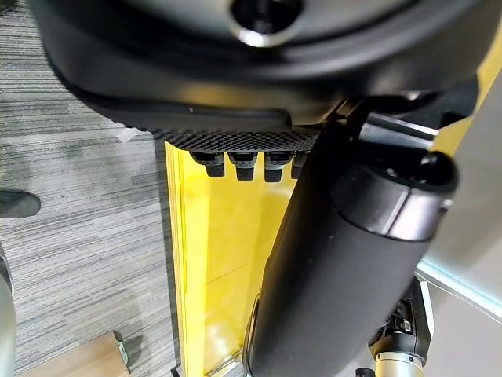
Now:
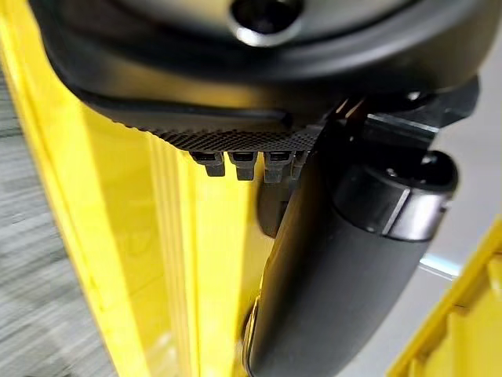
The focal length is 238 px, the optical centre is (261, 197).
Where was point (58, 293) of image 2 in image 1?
[150, 268]
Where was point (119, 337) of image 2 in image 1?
[191, 317]
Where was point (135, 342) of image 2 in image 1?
[200, 324]
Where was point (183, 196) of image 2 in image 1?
hidden
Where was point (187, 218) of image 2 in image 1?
hidden
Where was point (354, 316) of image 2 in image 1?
on the gripper
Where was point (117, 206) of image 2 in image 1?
[215, 210]
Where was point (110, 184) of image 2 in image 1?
[214, 192]
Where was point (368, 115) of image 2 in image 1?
on the gripper
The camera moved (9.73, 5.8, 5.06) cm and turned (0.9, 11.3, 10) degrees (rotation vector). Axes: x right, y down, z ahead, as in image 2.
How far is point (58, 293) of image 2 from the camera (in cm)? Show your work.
Match in image 1: (150, 268)
Lens distortion: small
Without the rotation = (150, 268) rotated by (-0.9, -11.3, -10) degrees = (103, 306)
Disparity in x = 103 - 58 = 45 px
Pixels from centre = 103 - 261 = -158 px
Depth = (focal length × move right - pixels from centre × move ahead) / disparity = (238 × 9.73 - (-158) × 5.06) / 45 = (2315.74 - (-799.48)) / 45 = 3115.22 / 45 = 69.2 cm
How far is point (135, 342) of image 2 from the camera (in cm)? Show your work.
Match in image 1: (200, 324)
Lens distortion: small
Without the rotation = (200, 324) rotated by (-0.9, -11.3, -10) degrees = (172, 351)
Disparity in x = 172 - 135 = 37 px
Pixels from centre = 172 - 261 = -89 px
Depth = (focal length × move right - pixels from centre × move ahead) / disparity = (238 × 9.73 - (-89) × 5.06) / 37 = (2315.74 - (-450.34)) / 37 = 2766.08 / 37 = 74.8 cm
